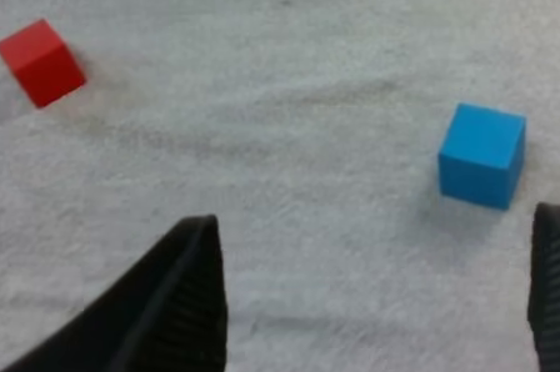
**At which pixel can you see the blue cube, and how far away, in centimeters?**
(480, 152), 42.0cm

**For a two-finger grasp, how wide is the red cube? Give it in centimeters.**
4.0

